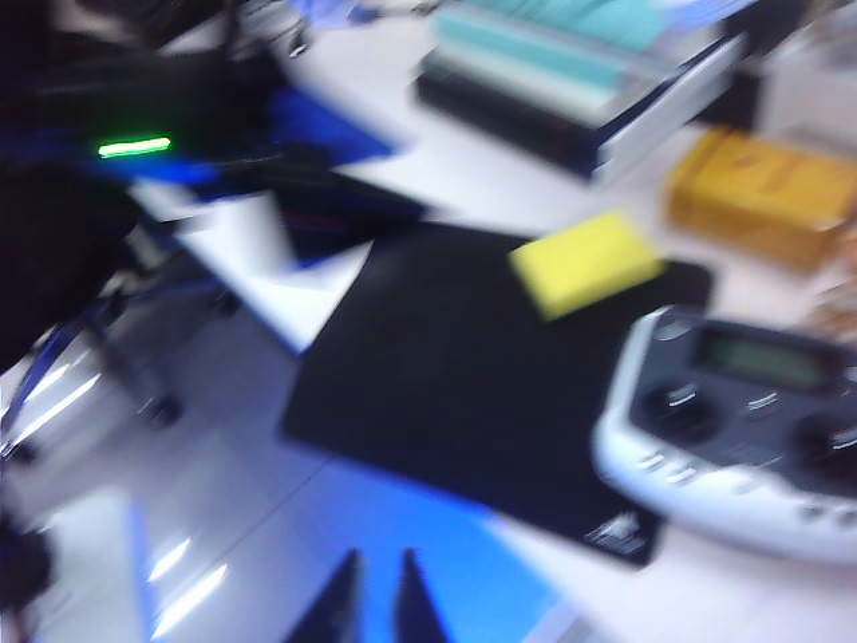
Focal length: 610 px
how far the sponge from gripper fingers
[centimetres] Round it. -> 44
